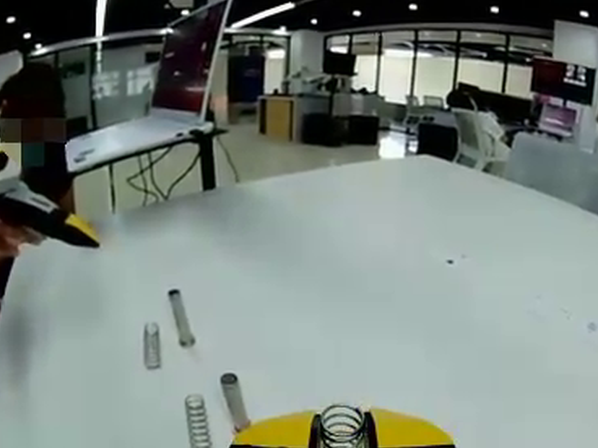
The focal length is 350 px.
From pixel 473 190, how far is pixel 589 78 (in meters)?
2.688

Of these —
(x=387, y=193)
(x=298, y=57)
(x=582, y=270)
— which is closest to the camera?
(x=582, y=270)

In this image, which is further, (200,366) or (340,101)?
(340,101)

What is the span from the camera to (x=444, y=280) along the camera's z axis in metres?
0.399

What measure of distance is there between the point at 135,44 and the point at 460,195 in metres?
5.769

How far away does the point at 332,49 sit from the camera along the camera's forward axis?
5.905 meters

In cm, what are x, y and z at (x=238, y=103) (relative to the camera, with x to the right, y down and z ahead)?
(-108.3, -212.9, 573.4)

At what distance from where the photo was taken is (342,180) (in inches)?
31.50

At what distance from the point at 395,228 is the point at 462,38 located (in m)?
5.887

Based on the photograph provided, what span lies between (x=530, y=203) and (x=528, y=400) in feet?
2.123

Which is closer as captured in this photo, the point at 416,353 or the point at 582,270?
the point at 416,353

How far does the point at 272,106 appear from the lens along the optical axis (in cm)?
511.5

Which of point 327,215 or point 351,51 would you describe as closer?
point 327,215

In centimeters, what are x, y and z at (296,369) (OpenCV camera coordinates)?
(-0.3, 12.2, 27.3)

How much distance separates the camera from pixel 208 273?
1.373ft

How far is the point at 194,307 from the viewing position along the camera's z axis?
0.353m

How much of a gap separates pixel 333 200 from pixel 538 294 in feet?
1.355

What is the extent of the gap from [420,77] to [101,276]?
608.0 centimetres

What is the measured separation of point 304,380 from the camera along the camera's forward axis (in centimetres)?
26.0

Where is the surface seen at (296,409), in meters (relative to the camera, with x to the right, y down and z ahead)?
(-0.004, 0.139, 0.232)

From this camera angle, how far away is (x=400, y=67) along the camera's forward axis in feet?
18.080

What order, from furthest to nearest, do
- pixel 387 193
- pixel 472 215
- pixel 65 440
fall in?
1. pixel 387 193
2. pixel 472 215
3. pixel 65 440

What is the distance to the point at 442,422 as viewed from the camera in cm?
21.0
